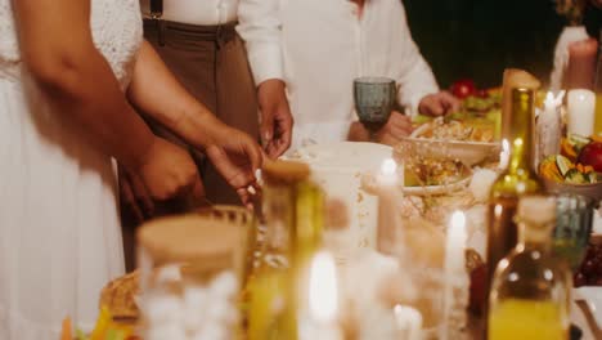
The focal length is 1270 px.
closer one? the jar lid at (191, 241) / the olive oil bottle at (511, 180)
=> jar lid
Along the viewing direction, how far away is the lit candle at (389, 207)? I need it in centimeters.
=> 168.7
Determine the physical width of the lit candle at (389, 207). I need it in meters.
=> 0.026
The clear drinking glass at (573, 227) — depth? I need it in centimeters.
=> 165.5
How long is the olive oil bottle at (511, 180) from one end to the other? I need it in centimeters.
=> 27.8
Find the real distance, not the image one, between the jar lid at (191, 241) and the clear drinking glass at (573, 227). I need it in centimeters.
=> 61.1
